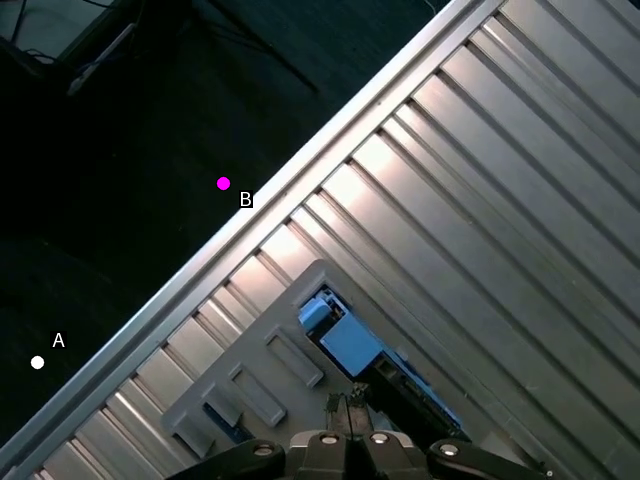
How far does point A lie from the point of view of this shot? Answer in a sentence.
Seen from the camera, point A lies at a depth of 1.168 m.
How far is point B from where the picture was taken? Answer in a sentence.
From the viewpoint of this photo, point B is 1.171 m away.
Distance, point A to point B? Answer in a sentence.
The vector from point A to point B has a length of 0.772 m.
